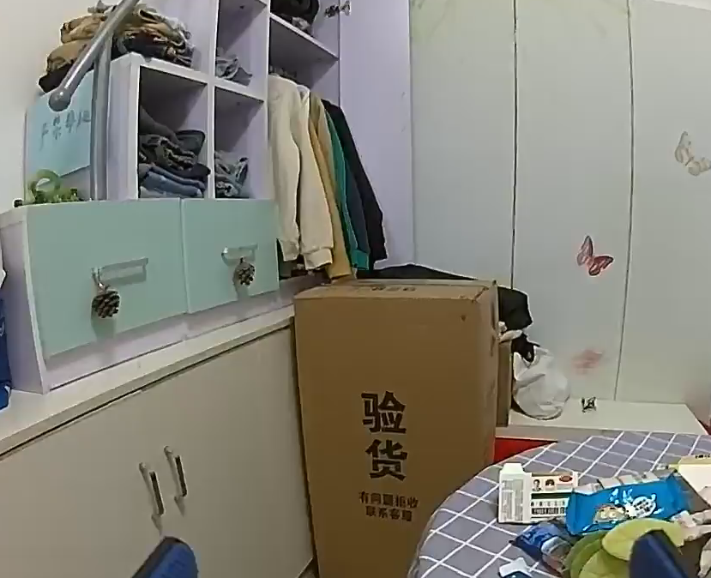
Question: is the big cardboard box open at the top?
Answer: No, the top of the cardboard box is closed.

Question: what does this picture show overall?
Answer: A cluttered room with a tall cardboard box, open shelves of folded clothes, hanging jackets, light panels with butterfly designs, and a round table with packets on it.

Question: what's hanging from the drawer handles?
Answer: A pine cone hangs from each of the two drawer handles.

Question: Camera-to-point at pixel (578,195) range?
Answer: 5.4 feet

